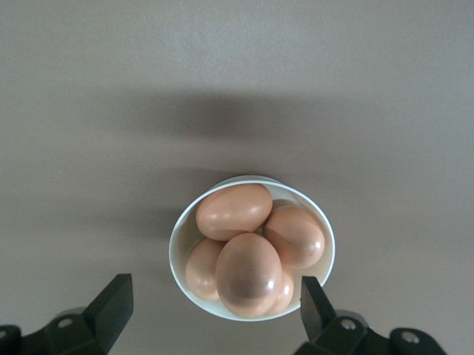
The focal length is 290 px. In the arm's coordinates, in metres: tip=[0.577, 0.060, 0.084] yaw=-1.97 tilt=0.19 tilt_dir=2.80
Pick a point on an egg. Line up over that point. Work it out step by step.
Egg: at (248, 274)
Spot straight below the gripper: (221, 264)
Gap right in the image ≈ 0.017 m
Gap up in the image ≈ -0.002 m
Image right, in the arm's axes = (cos(yaw), sin(yaw)) = (cos(-1.97), sin(-1.97)) = (-0.389, -0.921)
Image up, in the arm's axes = (-sin(yaw), cos(yaw)) = (0.921, -0.389)
Move = gap right × image right + gap up × image up = 0.017 × (-0.389, -0.921) + (-0.002) × (0.921, -0.389) = (-0.008, -0.015) m
Target = tip + move = (0.577, 0.060) + (-0.008, -0.015) = (0.569, 0.045) m
Distance to move = √((-0.008)² + (-0.015)²) = 0.017 m
Lined up already (within 0.02 m)? 0.017 < 0.02, so yes
